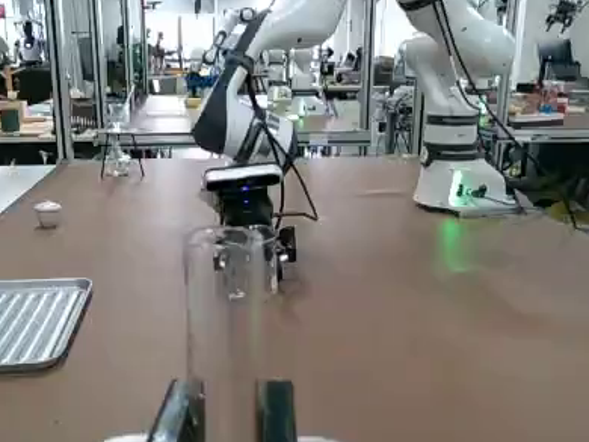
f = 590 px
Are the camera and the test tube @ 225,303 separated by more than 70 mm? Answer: yes
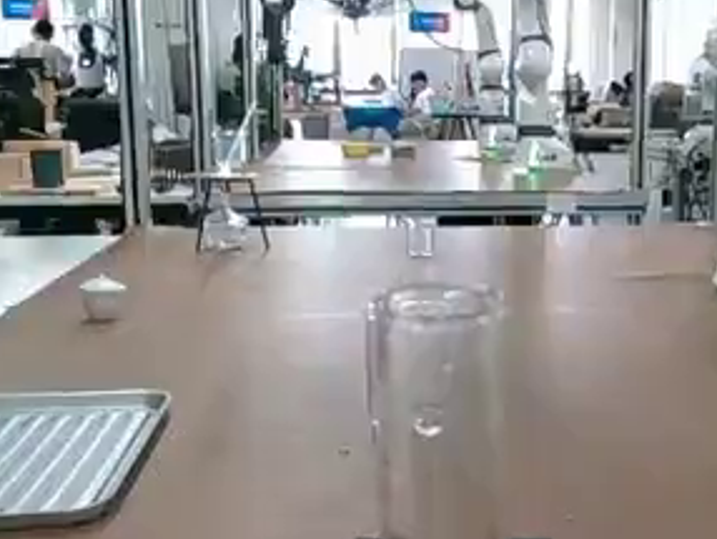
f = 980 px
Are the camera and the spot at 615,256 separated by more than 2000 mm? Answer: no
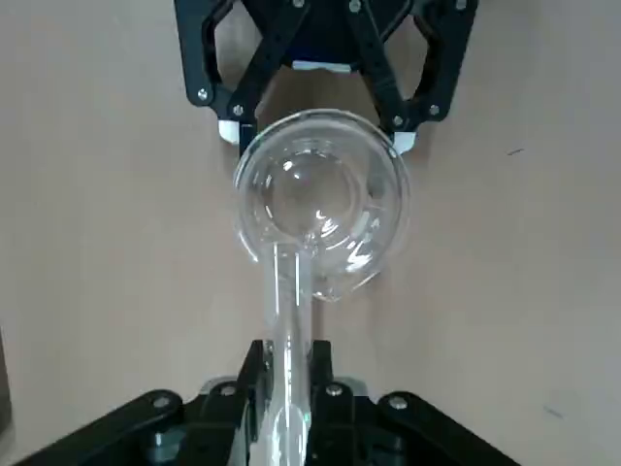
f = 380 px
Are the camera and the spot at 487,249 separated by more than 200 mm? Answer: yes
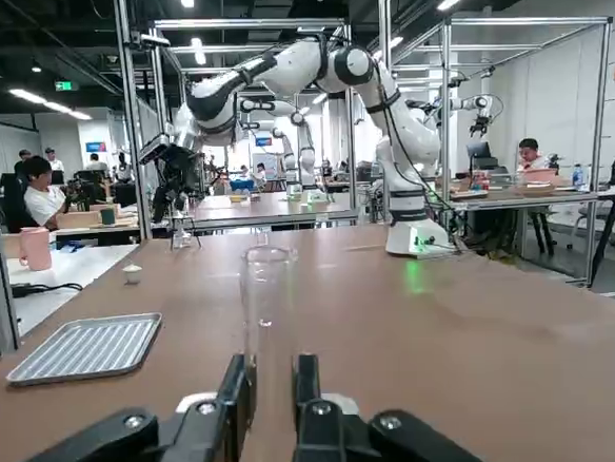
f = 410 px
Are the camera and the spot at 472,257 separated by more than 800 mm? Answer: yes
